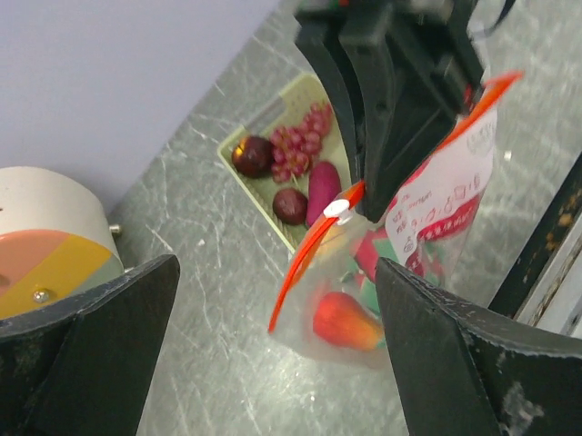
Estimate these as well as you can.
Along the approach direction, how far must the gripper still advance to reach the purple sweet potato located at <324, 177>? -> Approx. 316 millimetres.
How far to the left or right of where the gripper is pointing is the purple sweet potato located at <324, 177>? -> Probably 46 millimetres right.
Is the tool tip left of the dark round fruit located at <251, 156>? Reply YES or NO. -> NO
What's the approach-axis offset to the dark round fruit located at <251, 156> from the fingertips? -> 363 millimetres along the approach axis.
